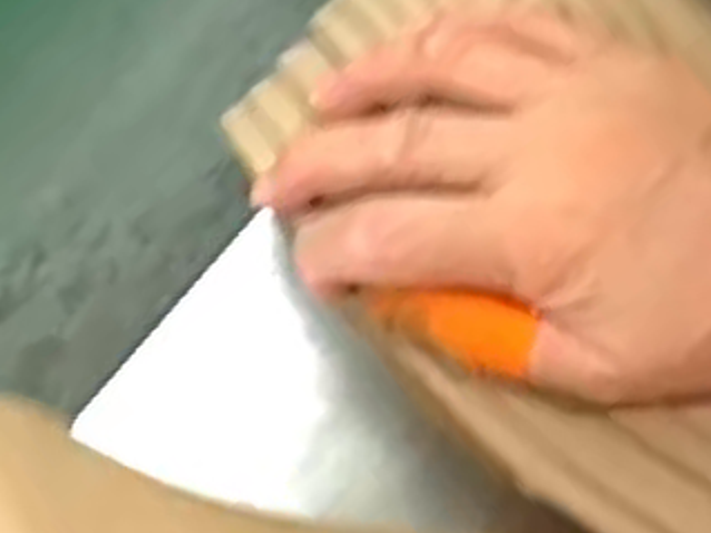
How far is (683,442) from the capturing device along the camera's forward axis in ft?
1.24

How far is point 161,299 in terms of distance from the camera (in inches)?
20.41

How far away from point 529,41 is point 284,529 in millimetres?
146

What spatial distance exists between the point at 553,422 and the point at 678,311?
0.05m

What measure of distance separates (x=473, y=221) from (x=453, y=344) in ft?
0.12

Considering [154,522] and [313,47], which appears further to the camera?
[313,47]

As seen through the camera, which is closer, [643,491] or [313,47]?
[643,491]

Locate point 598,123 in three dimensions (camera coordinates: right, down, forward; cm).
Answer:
(5.9, -3.5, 34.9)

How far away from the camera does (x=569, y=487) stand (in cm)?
37.1

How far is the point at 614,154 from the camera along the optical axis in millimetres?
345

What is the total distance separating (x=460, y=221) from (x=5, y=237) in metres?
0.24

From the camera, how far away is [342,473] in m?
0.48

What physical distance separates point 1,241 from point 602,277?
0.27m

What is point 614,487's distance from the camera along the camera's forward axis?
373mm

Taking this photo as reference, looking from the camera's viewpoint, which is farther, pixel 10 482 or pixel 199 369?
pixel 199 369

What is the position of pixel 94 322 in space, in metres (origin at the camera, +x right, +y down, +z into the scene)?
(-0.092, 0.020, 0.516)

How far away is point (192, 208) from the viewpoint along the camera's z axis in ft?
1.73

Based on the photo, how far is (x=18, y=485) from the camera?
35.7 centimetres

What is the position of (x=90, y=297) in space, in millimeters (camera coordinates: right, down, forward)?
(-95, 12, 520)

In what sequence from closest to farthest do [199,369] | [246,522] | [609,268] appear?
[609,268] < [246,522] < [199,369]

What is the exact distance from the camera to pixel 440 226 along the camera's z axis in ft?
1.14

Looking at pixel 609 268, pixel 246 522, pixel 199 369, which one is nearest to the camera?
pixel 609 268

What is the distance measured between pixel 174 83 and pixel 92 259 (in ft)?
0.24
